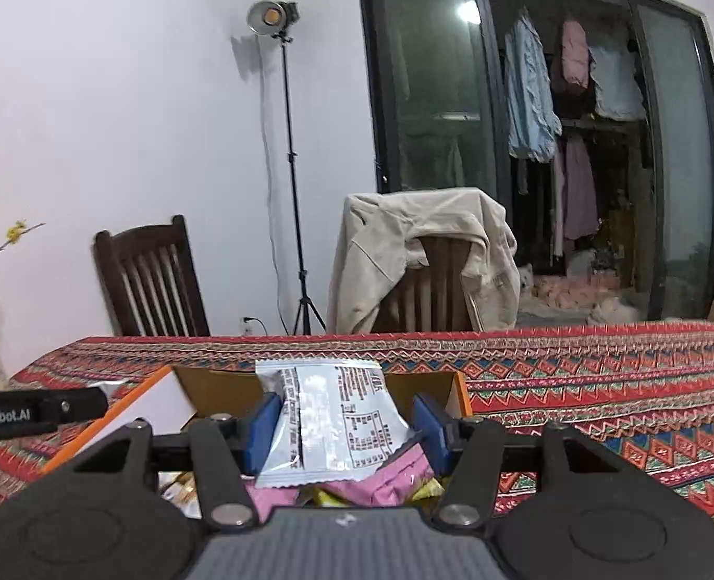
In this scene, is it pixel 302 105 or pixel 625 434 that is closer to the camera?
pixel 625 434

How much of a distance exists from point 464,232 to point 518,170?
2.08 m

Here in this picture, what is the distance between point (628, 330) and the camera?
564mm

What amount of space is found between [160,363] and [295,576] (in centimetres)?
63.7

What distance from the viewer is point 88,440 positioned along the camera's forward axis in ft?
0.87

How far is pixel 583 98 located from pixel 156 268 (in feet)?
9.78

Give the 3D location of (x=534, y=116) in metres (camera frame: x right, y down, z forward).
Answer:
(1.137, -1.116, 2.118)

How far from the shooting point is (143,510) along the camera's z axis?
49 mm

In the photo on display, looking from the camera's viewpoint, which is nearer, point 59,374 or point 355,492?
point 355,492

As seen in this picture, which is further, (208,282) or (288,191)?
(288,191)

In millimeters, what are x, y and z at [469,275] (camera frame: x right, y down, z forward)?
(331, -45, 1109)

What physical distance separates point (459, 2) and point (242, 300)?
1.93 metres

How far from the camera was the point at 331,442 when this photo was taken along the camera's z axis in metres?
0.11

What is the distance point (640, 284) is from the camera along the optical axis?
9.655ft

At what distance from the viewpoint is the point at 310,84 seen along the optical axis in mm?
1676

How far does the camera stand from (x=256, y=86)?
1.65 metres

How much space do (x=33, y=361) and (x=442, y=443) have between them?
842 mm

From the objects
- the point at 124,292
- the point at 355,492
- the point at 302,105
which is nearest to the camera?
the point at 355,492

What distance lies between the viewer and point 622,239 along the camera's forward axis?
3.14m

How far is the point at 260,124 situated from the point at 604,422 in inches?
70.87

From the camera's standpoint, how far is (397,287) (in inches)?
46.85

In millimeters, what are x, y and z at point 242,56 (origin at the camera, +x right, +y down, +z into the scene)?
(-544, -1140, 1571)

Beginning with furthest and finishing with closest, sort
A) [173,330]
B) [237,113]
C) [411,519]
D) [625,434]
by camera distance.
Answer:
[237,113], [173,330], [625,434], [411,519]
